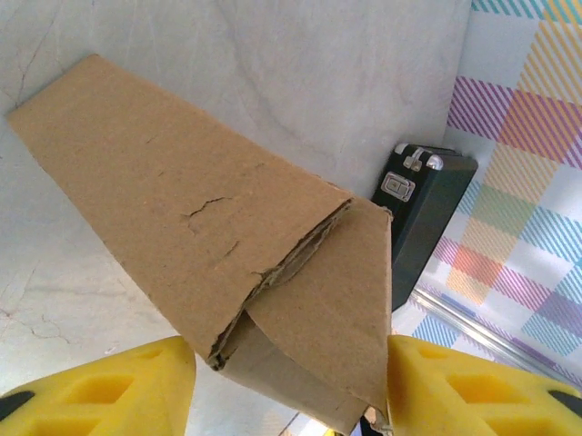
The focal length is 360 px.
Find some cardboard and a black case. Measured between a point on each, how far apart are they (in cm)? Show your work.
Cardboard: pixel (211, 222), depth ≈ 9.4 cm
Black case: pixel (423, 183), depth ≈ 43.9 cm
Difference across the image ≈ 19.4 cm
Depth difference = 43.9 - 9.4 = 34.5 cm
Distance = √(difference across the image² + depth difference²) = √(19.4² + 34.5²) = 39.6 cm
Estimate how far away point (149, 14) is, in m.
0.182
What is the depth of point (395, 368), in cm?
7.7
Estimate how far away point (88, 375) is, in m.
0.068
